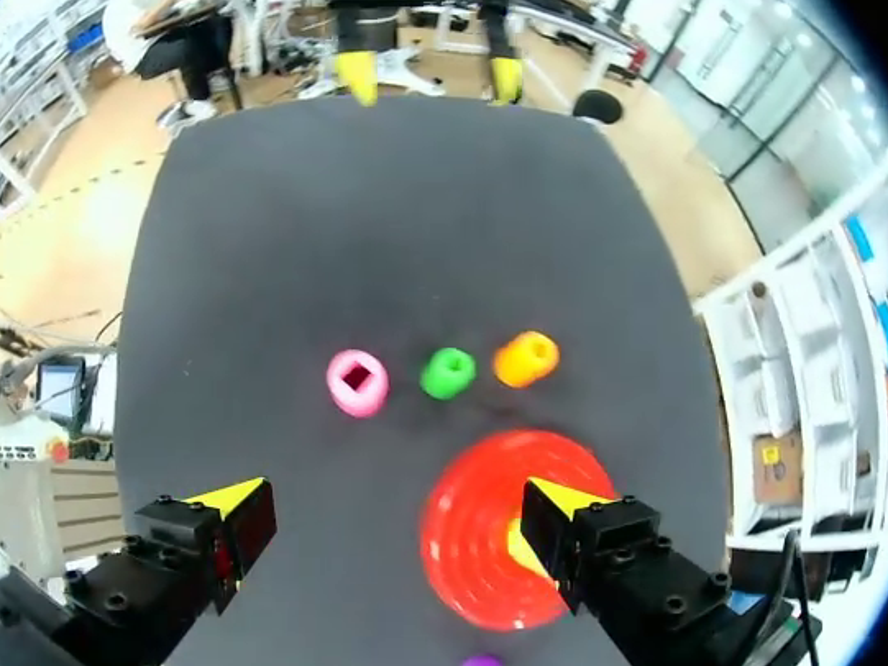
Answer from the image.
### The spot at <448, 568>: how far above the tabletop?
2.1 cm

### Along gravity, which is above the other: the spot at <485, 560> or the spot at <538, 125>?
The spot at <485, 560>

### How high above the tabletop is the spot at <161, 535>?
19.4 cm

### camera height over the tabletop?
26.6 cm

